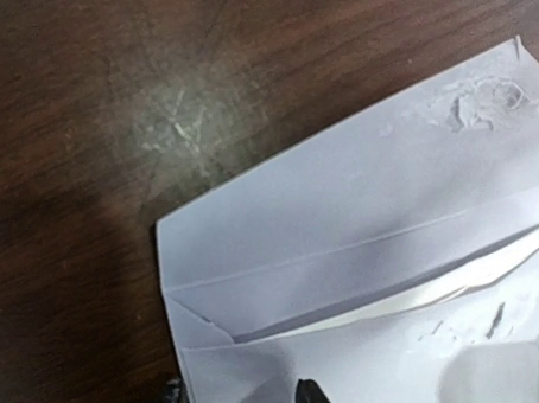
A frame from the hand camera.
Relative to my gripper, is the envelope on the left or the right?
Right.
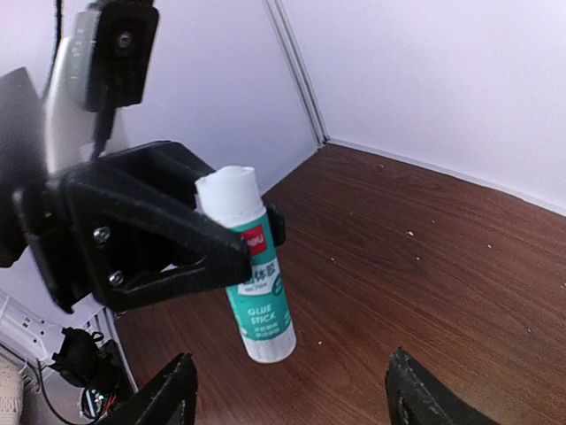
Relative to my gripper, is the small ridged glue stick cap on the left or the right?
Left.
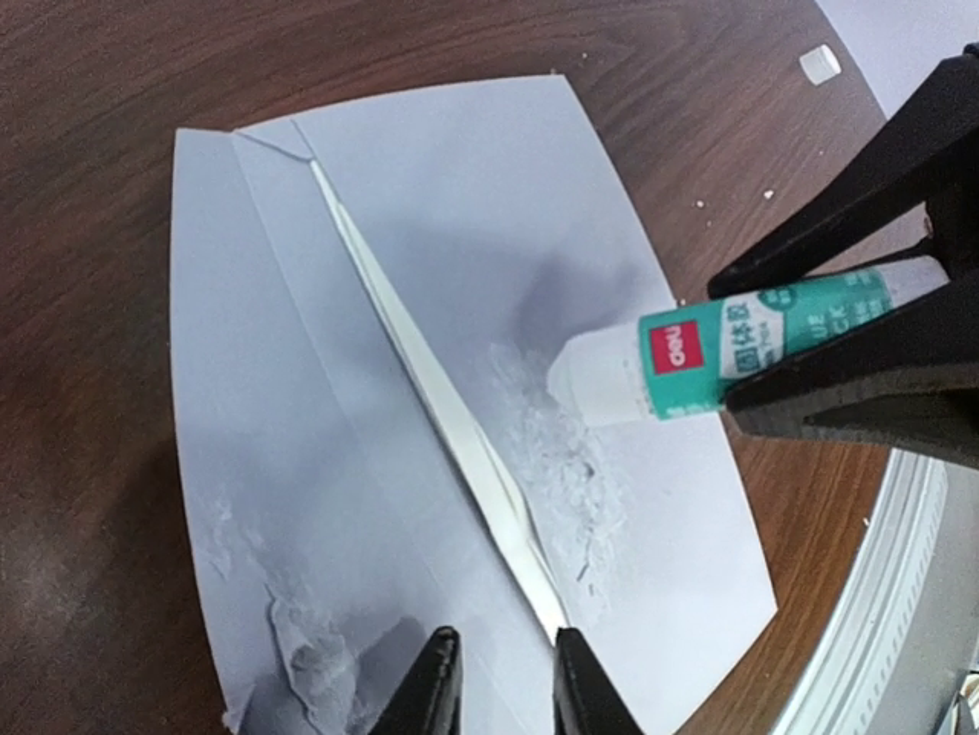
Relative to my gripper, is the green glue stick on the left or the right?
Right.
